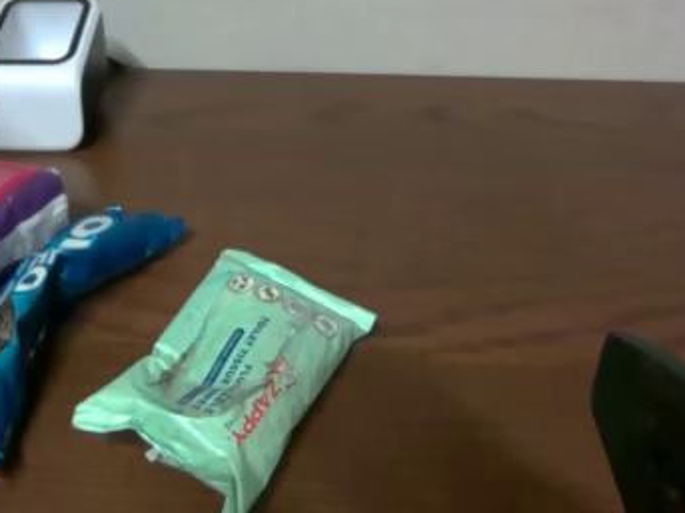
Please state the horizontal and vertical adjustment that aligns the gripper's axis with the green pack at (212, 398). Left 17 mm; down 119 mm.
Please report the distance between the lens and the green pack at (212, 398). 256 mm.
